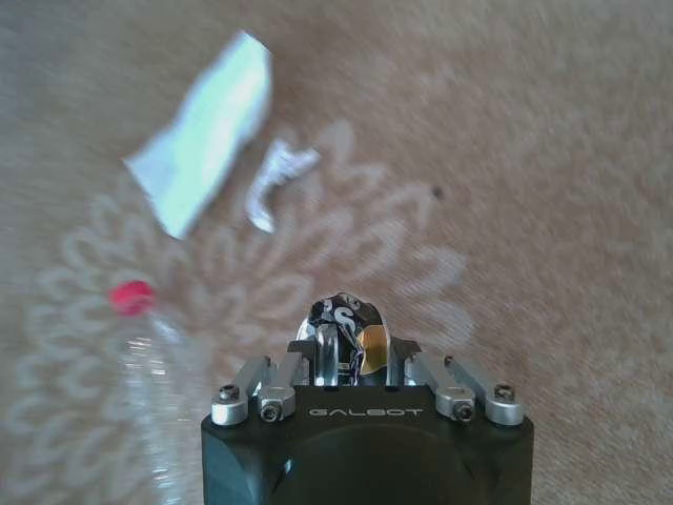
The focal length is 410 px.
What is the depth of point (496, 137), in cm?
31.5
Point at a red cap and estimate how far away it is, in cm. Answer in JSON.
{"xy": [133, 297], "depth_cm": 33.3}
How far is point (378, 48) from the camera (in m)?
0.37
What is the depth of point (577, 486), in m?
0.24
